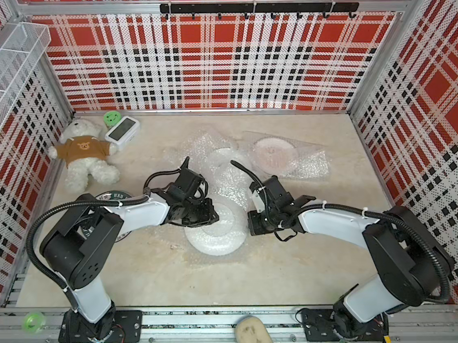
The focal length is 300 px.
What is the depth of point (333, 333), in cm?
73.3
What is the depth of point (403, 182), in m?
0.981
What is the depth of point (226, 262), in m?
0.832
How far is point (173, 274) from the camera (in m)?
0.833
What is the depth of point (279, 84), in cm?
120.9
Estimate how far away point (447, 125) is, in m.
0.805
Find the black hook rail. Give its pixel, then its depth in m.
(245, 10), 0.894 m
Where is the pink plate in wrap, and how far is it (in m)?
(275, 156), 1.085 m
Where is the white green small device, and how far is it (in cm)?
(119, 135), 110.0 cm
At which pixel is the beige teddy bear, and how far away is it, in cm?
(87, 153), 103.0 cm
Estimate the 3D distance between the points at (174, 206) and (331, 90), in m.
0.865
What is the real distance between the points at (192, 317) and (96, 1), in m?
0.943
